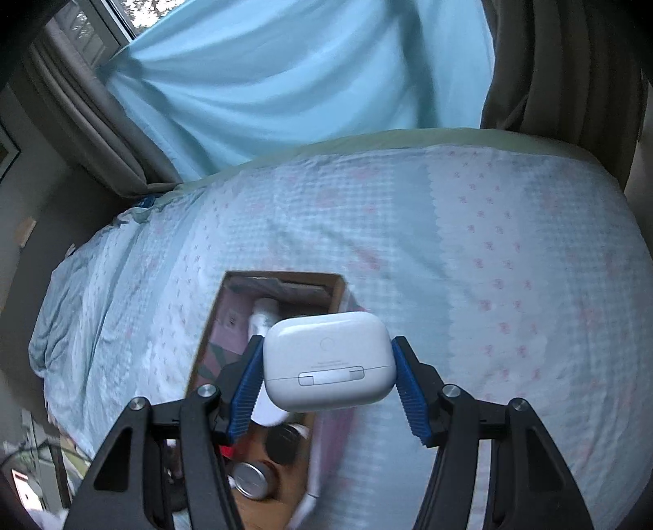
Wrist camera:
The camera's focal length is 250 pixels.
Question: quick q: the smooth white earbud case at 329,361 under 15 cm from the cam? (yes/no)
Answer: yes

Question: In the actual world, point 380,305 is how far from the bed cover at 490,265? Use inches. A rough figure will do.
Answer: around 7 in

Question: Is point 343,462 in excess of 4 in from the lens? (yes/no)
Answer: yes

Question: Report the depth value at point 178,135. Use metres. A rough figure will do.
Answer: around 0.80 m

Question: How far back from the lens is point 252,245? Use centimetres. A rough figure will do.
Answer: around 47 cm

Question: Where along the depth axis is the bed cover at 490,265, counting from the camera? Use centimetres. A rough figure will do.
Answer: around 30 cm

